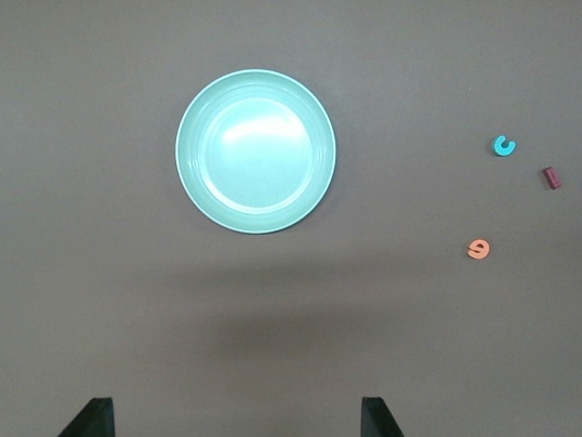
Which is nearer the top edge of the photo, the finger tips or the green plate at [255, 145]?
the green plate at [255, 145]
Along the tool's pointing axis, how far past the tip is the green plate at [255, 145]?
38.4 cm
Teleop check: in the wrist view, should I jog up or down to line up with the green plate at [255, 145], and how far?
16.0 cm up
